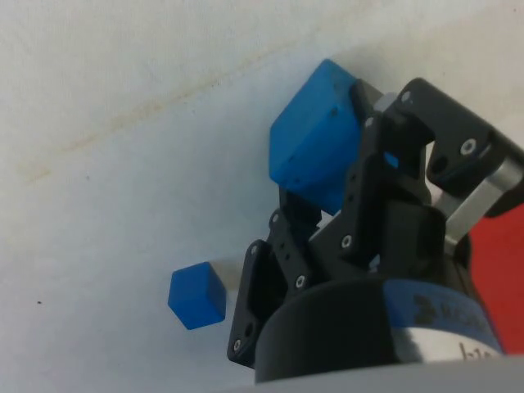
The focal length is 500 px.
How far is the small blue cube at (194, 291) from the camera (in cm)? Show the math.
Real size ~ 4.0 cm
Edge pixels: (188, 267), (204, 325)
Apparent size = sqrt((204 - 188)**2 + (325 - 267)**2) = 60 px
Depth = focal length * real size / apparent size = 500 * 4.0 / 60 = 33.3 cm
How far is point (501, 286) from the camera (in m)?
0.349
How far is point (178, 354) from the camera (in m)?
0.404
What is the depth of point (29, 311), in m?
0.373
